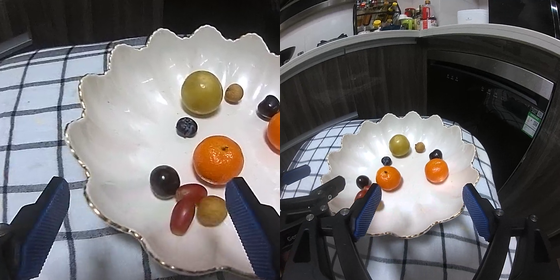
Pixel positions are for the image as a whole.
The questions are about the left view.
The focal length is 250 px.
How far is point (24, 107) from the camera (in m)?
0.30
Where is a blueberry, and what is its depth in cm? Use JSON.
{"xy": [186, 127], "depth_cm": 26.0}
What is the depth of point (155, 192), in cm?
20.8
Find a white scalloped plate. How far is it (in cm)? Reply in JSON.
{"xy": [134, 91], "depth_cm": 28.3}
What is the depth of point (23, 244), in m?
0.07
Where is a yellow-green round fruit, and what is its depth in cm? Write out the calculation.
Location: (202, 92)
Opposite edges: (201, 70), (201, 117)
Size in the image = 117 - 70 = 47 px
Real size ≈ 5.2 cm
Distance = focal length * real size / size in the image = 250 * 5.2 / 47 = 27.7 cm
